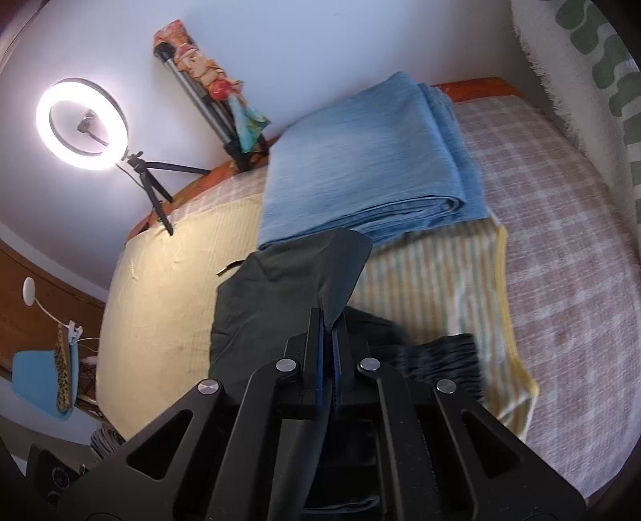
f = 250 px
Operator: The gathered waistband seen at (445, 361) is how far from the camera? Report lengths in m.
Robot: 0.141
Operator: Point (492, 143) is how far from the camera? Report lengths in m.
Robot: 0.238
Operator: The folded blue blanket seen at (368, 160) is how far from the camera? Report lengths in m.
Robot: 0.248
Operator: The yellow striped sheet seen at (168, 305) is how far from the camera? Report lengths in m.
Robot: 0.359
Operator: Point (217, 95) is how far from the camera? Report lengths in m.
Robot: 0.295
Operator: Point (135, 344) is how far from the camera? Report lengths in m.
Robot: 0.367
